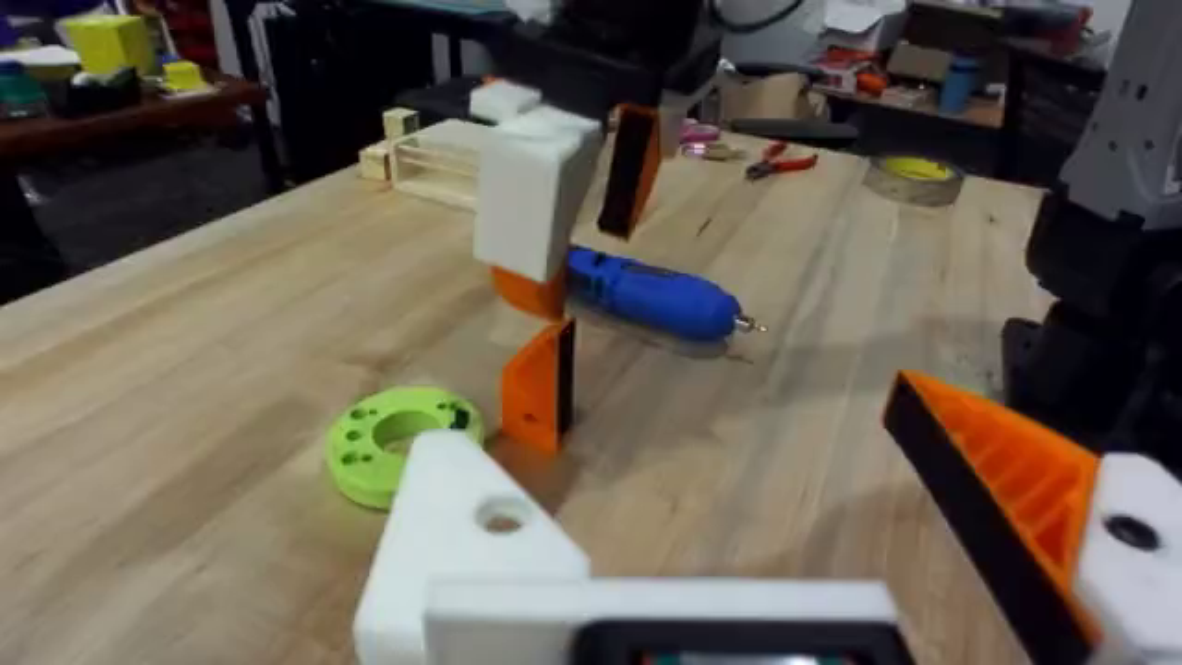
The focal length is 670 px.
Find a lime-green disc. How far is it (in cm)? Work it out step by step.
Location: (375, 431)
Opposite edges: (334, 481), (457, 397)
Span in pixels = sqrt((457 - 334)^2 + (481 - 397)^2) = 149 px
Physical span ≈ 8.7 cm
Depth = focal length * physical span / span in pixels = 670 * 8.7 / 149 = 39.1 cm
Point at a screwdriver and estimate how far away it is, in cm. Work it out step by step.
Location: (671, 302)
Opposite edges: (657, 327), (672, 272)
Span in pixels = sqrt((672 - 657)^2 + (327 - 272)^2) = 57 px
Physical span ≈ 4.3 cm
Depth = focal length * physical span / span in pixels = 670 * 4.3 / 57 = 50.5 cm
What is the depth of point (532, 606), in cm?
10.1
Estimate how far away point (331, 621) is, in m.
0.31
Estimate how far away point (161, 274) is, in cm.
56.6
